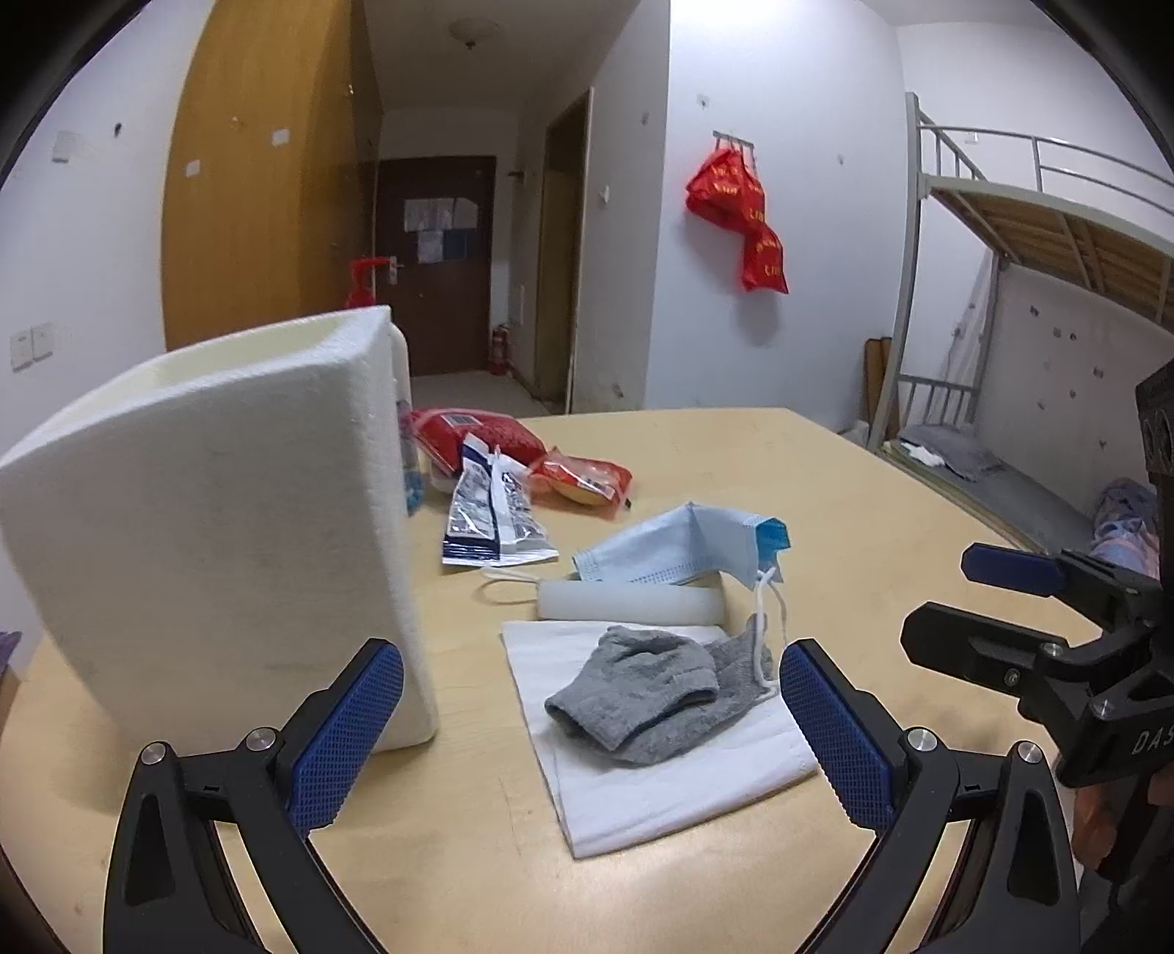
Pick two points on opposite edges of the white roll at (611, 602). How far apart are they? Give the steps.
True size ~ 10.8 cm
Endpoints: (537, 599), (725, 608)
Size in the image = sqrt((725 - 537)**2 + (608 - 599)**2) = 188 px
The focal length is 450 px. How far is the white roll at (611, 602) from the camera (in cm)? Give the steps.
Distance = focal length * true size / size in the image = 450 * 10.8 / 188 = 25.9 cm
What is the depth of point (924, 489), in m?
0.451
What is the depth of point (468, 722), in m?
0.185
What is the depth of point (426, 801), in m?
0.146
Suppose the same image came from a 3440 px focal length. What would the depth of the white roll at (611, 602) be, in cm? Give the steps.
Distance = focal length * true size / size in the image = 3440 * 10.8 / 188 = 197.6 cm
